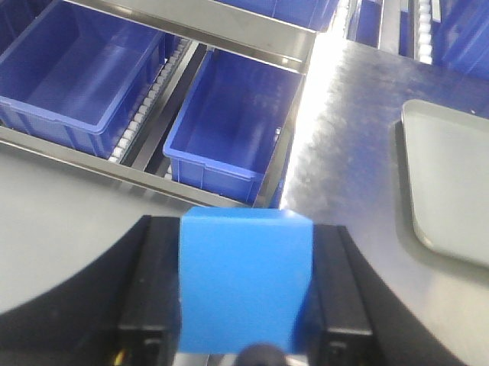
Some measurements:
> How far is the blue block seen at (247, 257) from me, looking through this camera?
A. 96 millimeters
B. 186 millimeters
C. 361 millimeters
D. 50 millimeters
A.
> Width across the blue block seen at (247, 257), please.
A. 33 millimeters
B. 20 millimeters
A.
